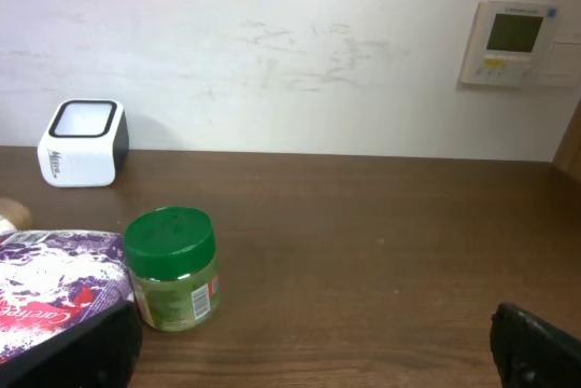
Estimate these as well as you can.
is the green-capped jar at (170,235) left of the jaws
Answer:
yes
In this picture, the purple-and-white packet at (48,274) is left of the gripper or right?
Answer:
Relative to my fingers, the purple-and-white packet at (48,274) is on my left.
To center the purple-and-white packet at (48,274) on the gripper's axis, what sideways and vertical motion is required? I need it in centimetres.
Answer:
The alignment correction needed for the purple-and-white packet at (48,274) in the gripper's frame is 19.1 cm left and 8.6 cm down.
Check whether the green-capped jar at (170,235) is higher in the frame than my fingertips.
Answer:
Yes.
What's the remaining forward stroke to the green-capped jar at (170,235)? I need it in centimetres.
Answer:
Along the tool axis, the green-capped jar at (170,235) sits beyond the tool tip by 15.5 cm.
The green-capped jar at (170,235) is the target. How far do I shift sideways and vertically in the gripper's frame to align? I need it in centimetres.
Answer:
To center the green-capped jar at (170,235) on the tool axis, the gripper moves 10.9 cm left and 6.9 cm down.
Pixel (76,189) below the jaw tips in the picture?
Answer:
No.
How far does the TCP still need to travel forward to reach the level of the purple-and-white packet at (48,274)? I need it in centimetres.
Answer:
In the gripper's forward direction, the gap from the tips to the purple-and-white packet at (48,274) measures 12.9 cm.
